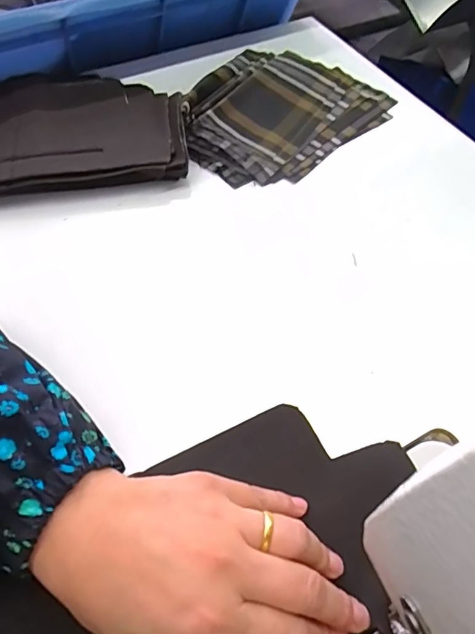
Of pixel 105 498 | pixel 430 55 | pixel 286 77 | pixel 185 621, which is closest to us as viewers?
pixel 185 621

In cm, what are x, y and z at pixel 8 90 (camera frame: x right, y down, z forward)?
(-24.1, -23.8, 48.3)

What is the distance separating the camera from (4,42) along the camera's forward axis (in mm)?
462

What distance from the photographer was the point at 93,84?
50.4 cm

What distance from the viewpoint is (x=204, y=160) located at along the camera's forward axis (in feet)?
1.456

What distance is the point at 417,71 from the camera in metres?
1.174

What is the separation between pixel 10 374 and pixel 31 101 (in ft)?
1.147

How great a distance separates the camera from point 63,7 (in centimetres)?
46.1

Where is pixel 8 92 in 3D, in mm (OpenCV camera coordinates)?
(-241, -236, 483)

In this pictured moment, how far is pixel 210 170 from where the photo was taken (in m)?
0.444

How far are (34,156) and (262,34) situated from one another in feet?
1.146

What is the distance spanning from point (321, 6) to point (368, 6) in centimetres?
18.3

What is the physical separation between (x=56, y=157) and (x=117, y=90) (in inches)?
5.46

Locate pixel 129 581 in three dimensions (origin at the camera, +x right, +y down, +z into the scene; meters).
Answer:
(-0.048, 0.118, 0.205)

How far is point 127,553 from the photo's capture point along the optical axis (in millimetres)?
211

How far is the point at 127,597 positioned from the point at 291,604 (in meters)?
0.074

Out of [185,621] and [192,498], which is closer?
[185,621]

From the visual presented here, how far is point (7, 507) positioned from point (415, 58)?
4.369 ft

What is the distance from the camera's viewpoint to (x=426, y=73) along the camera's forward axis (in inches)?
45.79

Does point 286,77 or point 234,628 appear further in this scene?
point 286,77

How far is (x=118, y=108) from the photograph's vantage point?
0.478 m

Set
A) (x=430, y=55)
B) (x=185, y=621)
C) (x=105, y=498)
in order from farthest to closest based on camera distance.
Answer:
1. (x=430, y=55)
2. (x=105, y=498)
3. (x=185, y=621)

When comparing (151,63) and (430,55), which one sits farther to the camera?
(430,55)
